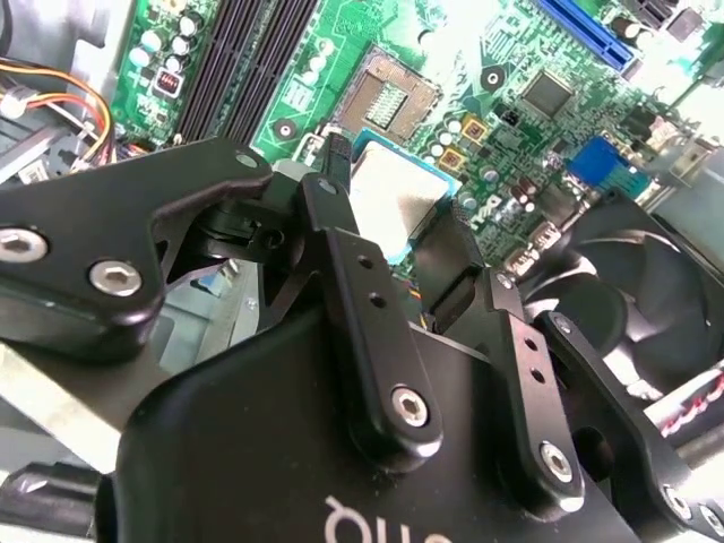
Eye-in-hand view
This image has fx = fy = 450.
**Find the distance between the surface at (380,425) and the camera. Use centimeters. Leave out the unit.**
6.2

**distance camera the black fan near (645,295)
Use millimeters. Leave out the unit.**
174

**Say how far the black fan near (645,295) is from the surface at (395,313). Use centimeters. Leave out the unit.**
13.8

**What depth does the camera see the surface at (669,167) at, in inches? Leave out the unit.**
8.2

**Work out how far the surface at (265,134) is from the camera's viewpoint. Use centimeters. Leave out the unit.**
23.3

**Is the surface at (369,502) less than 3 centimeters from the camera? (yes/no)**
No.

